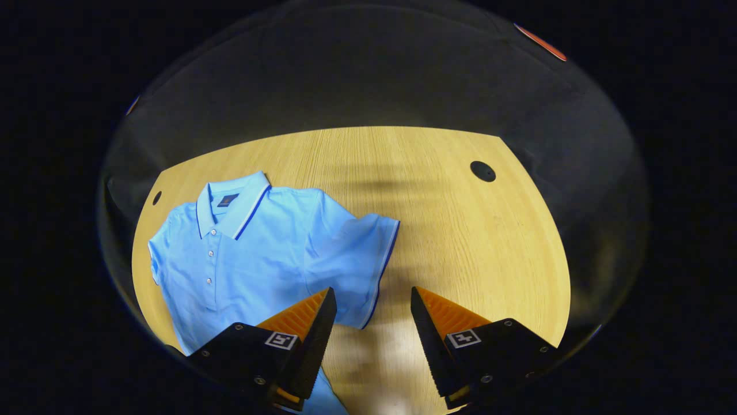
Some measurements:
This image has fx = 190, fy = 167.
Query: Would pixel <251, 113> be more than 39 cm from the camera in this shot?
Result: no
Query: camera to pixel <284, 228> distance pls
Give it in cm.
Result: approx. 21.2 cm
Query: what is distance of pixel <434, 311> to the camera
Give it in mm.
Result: approx. 99 mm
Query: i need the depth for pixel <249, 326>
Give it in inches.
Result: approx. 2.6 in
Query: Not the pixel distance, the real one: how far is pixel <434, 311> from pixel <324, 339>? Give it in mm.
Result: approx. 74 mm
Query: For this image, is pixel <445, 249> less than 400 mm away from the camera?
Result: yes
